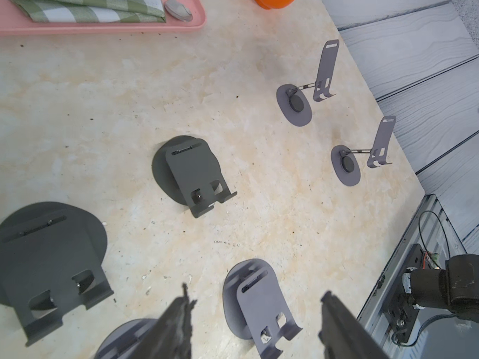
Along the gripper's pointing direction, the spoon lies ahead of the fingertips by 35.1 cm.
Aligning the TCP with the spoon requires a shift to the left.
